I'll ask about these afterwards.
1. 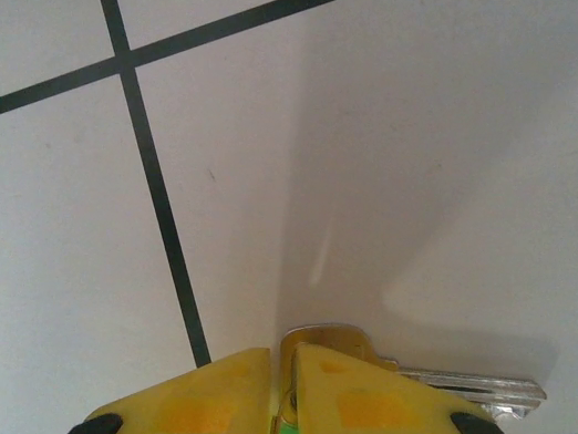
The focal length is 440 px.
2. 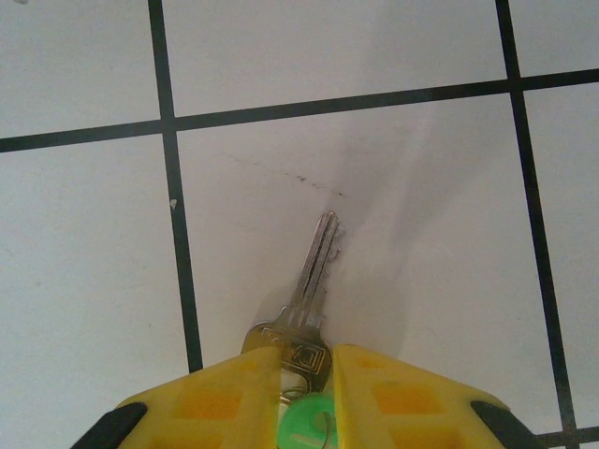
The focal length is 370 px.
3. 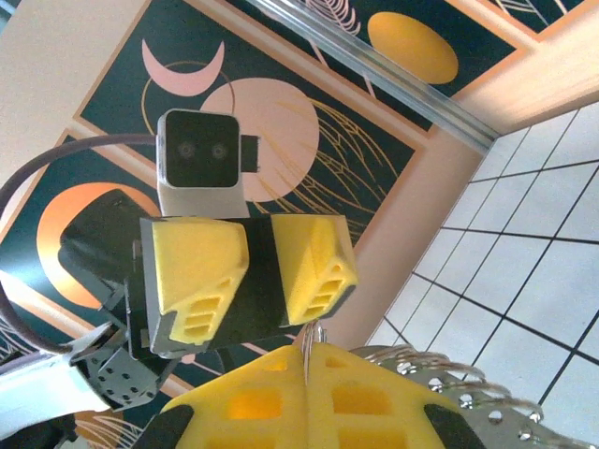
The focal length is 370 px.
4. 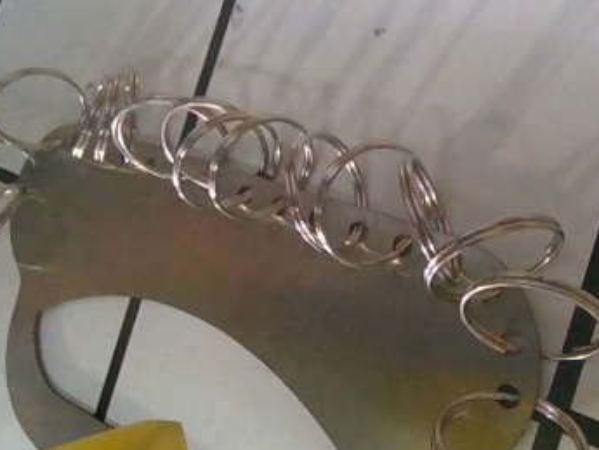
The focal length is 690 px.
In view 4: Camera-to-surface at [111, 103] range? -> 184 millimeters
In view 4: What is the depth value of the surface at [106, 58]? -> 188 millimeters
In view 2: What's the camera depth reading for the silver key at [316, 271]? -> 102 millimeters
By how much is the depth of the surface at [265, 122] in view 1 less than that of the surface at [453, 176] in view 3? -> 659 millimeters
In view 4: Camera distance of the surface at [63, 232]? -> 185 millimeters
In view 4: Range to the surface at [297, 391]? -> 136 millimeters
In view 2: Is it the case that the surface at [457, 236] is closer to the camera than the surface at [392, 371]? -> No
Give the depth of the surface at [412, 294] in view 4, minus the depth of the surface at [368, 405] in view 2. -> 60 millimeters
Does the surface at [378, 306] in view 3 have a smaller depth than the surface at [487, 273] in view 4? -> No
